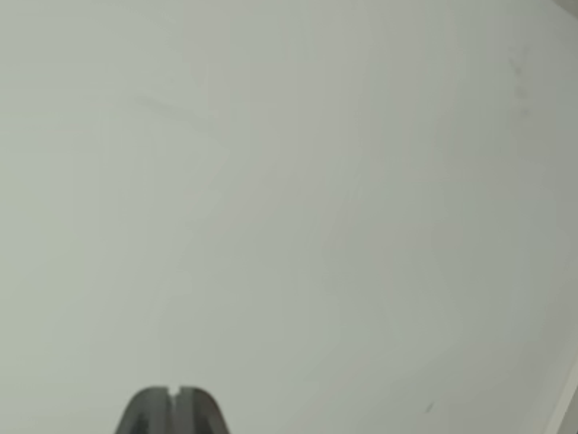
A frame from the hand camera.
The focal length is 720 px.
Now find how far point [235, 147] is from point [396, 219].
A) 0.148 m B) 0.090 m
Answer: A)
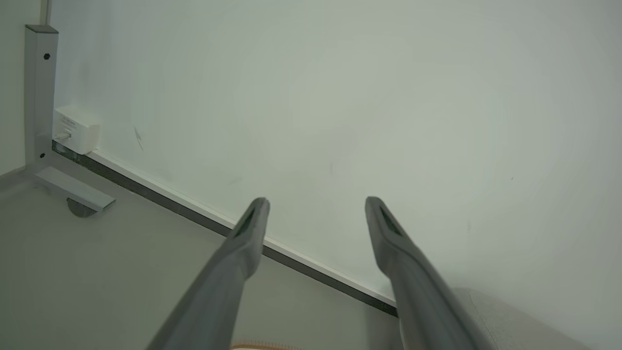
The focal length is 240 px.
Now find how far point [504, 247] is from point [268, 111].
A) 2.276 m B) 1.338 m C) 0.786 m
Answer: C)
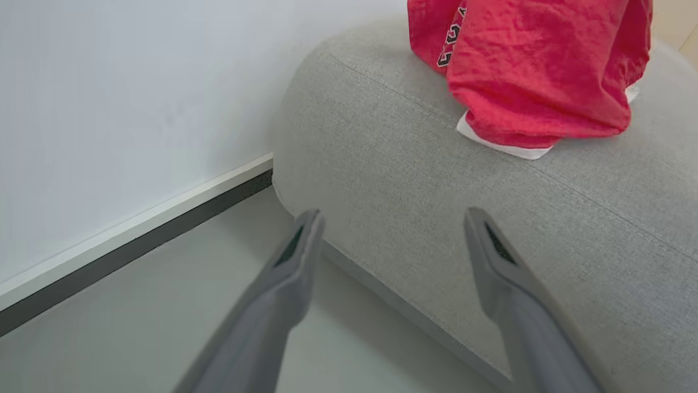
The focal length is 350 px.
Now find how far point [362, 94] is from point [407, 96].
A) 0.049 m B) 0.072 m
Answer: A)
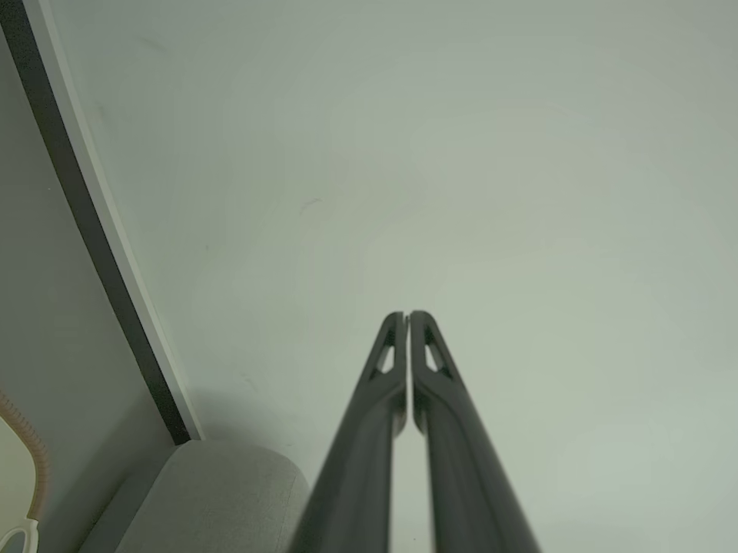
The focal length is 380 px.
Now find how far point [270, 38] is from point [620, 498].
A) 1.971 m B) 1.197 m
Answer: B)
